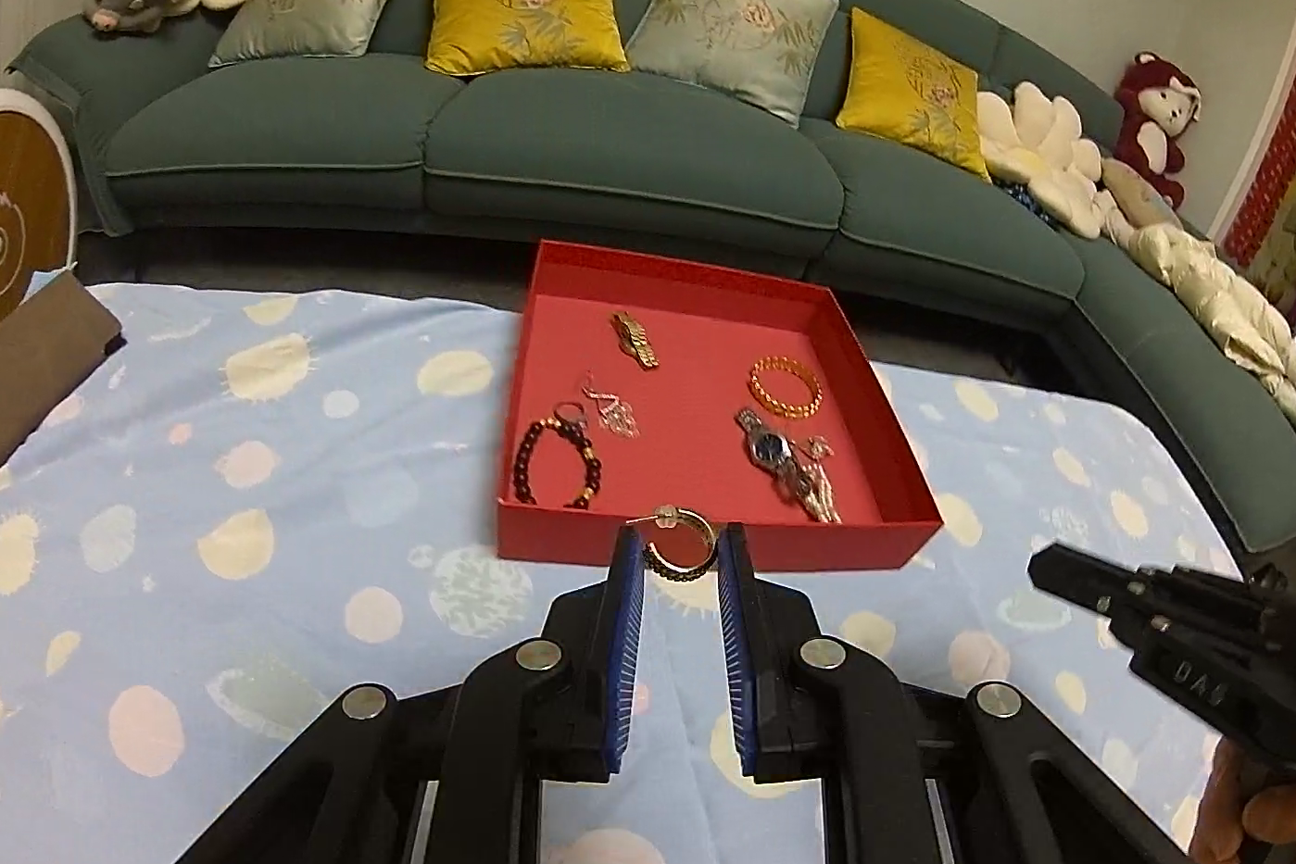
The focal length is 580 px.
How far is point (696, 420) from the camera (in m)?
0.388
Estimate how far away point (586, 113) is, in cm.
87.1
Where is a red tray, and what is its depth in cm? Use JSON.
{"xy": [710, 322], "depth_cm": 47.4}
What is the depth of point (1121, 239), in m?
1.341
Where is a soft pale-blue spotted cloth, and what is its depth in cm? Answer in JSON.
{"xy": [252, 523], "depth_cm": 23.8}
